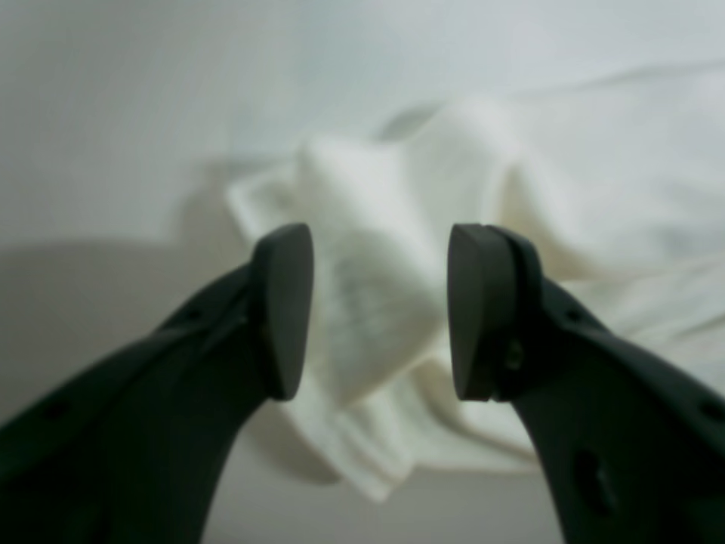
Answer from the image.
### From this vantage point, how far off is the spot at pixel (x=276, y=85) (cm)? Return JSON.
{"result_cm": 16.1}

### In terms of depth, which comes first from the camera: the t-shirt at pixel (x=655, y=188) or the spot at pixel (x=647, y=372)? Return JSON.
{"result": "spot at pixel (x=647, y=372)"}

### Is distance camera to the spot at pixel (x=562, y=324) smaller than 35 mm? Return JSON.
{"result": false}

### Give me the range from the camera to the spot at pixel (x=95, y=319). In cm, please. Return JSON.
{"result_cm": 17.6}

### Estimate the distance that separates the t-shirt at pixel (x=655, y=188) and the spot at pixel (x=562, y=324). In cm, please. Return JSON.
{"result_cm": 12.3}

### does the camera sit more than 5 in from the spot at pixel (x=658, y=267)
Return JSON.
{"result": true}

